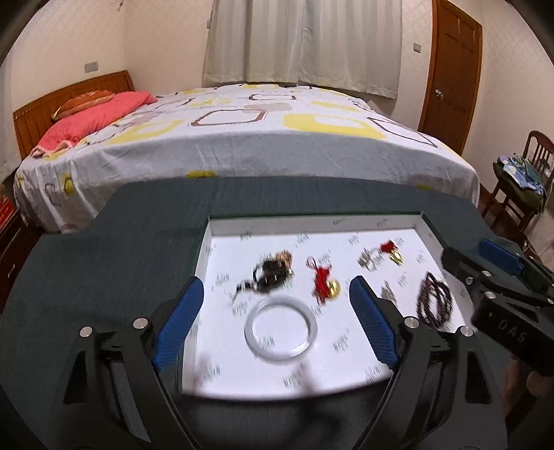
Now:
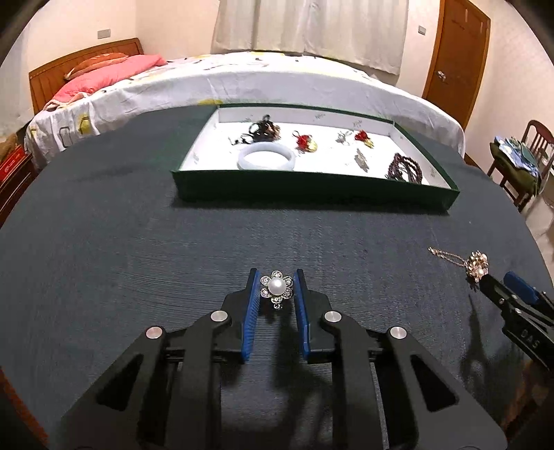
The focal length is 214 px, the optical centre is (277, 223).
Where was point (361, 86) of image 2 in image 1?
[378, 146]
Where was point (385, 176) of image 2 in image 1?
[414, 316]
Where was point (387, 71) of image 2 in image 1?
[384, 96]
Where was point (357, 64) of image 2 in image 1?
[354, 91]
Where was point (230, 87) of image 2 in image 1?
[223, 155]
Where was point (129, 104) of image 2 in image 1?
[110, 170]
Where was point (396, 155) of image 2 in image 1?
[427, 277]
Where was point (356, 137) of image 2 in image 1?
[381, 249]
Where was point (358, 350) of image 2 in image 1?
on the gripper
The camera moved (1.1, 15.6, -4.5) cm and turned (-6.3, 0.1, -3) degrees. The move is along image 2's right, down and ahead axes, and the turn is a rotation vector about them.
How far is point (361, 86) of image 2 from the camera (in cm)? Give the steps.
Match in image 1: (378, 146)
Lens distortion: too large to triangulate
Estimated depth ~ 45.6 cm
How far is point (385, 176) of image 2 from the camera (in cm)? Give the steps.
Match in image 1: (414, 316)
Lens distortion: too large to triangulate
Estimated depth ~ 24.9 cm
